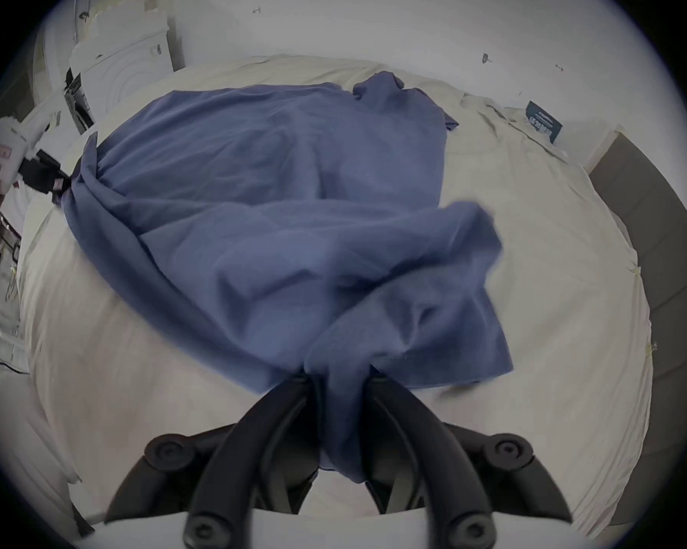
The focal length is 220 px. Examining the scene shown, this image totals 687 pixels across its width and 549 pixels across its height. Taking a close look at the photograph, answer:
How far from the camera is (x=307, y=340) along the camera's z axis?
10.8cm

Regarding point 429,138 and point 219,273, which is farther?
point 429,138

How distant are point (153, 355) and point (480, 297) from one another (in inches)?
8.60

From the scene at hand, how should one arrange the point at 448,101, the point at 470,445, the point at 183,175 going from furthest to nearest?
the point at 448,101, the point at 183,175, the point at 470,445

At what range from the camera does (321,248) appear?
113mm

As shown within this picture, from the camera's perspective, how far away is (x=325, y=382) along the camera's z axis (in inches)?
3.67

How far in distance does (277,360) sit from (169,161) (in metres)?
0.236

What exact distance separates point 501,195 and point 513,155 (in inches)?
6.95

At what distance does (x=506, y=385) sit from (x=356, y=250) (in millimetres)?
135

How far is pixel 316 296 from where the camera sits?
116mm

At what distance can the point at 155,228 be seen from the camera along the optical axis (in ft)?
0.412

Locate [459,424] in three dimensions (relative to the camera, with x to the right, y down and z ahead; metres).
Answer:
(0.069, 0.087, 0.097)

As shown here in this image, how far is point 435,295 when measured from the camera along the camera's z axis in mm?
117

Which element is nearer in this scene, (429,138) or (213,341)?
(213,341)

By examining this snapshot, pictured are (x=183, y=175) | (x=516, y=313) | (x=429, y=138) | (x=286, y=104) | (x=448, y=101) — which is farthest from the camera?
(x=448, y=101)

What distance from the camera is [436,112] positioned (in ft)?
0.714

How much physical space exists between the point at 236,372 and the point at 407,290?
0.345ft

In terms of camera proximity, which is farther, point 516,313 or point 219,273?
point 516,313

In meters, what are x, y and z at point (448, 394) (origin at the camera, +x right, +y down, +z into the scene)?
(0.061, 0.069, 0.105)

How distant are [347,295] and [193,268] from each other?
3.60 inches

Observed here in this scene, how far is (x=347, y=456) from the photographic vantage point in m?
0.082

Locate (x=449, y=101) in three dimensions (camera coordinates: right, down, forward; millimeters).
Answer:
(245, -395, 357)

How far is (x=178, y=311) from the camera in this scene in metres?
0.109
